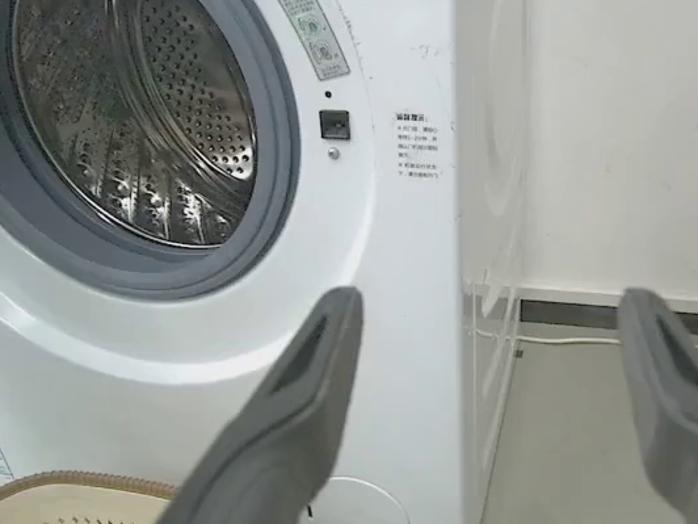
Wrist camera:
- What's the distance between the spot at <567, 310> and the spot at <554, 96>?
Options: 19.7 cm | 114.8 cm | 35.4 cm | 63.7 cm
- 35.4 cm
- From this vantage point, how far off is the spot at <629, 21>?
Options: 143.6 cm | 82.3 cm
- 82.3 cm
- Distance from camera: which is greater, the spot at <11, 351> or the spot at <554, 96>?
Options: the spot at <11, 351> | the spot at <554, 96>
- the spot at <554, 96>
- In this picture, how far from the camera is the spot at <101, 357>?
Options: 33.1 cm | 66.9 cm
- 66.9 cm
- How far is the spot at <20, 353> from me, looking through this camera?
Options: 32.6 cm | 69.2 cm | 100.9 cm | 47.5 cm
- 69.2 cm
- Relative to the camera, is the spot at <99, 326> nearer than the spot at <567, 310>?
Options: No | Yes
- Yes
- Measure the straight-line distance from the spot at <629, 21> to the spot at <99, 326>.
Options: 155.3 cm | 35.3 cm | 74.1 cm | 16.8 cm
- 74.1 cm
